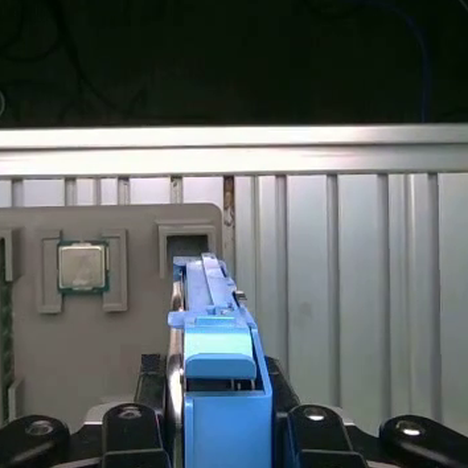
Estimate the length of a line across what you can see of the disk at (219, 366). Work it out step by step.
Physical size: about 2.6 cm
Endpoints: (168, 366), (266, 366)
Size in the image = 266 - 168 = 98 px
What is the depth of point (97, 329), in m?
0.384
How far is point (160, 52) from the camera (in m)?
1.227
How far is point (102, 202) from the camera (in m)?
0.392
